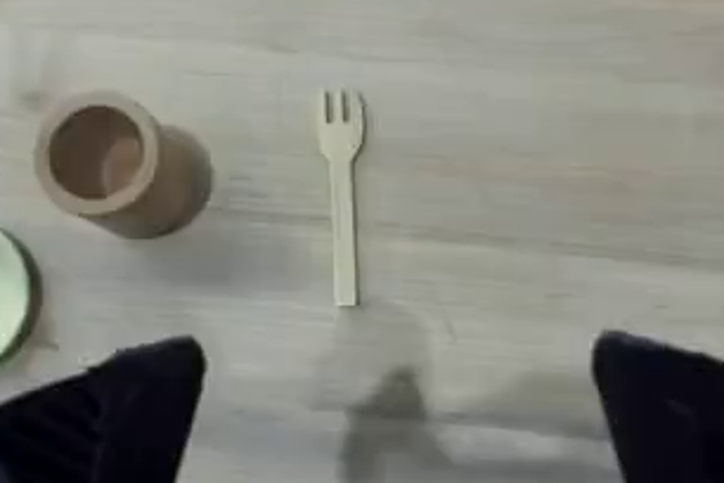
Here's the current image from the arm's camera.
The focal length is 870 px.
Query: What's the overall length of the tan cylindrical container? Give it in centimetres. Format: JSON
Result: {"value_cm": 8.1}
